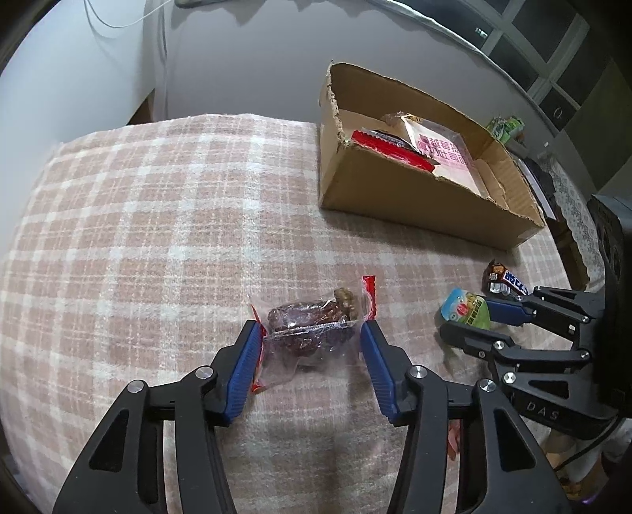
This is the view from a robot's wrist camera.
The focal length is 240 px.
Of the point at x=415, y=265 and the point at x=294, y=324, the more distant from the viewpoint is the point at x=415, y=265.
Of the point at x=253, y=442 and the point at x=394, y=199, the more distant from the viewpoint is the point at x=394, y=199.
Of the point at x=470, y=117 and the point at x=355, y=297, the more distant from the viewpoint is the point at x=470, y=117.
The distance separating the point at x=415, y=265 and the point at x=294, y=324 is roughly 4.4 in.
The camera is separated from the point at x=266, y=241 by 6.2 in.
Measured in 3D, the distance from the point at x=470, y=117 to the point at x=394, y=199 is 32.7 in.
